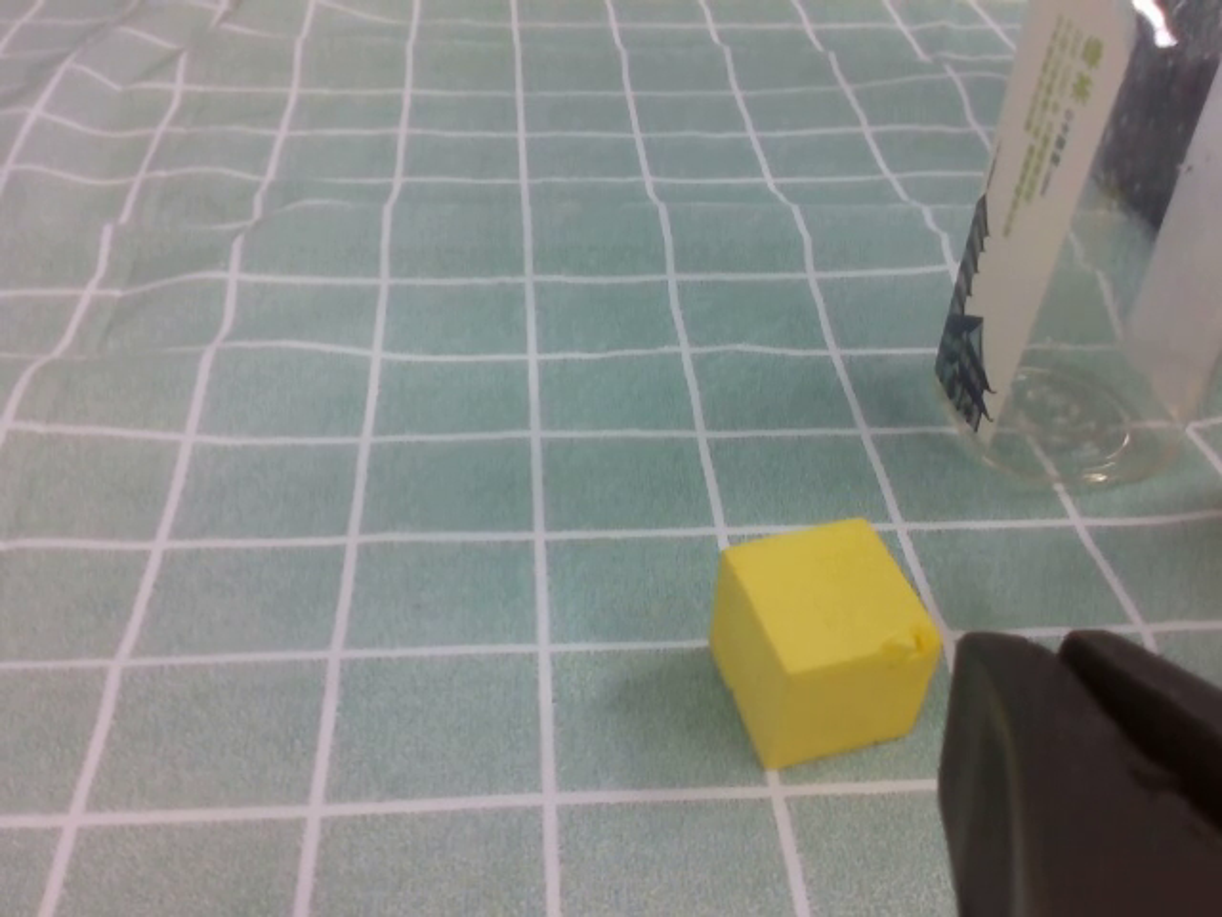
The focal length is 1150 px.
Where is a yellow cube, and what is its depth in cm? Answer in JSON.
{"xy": [821, 640], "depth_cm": 22.7}
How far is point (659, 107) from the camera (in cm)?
49.2
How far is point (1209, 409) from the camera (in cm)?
34.3
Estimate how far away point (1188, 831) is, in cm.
7.5
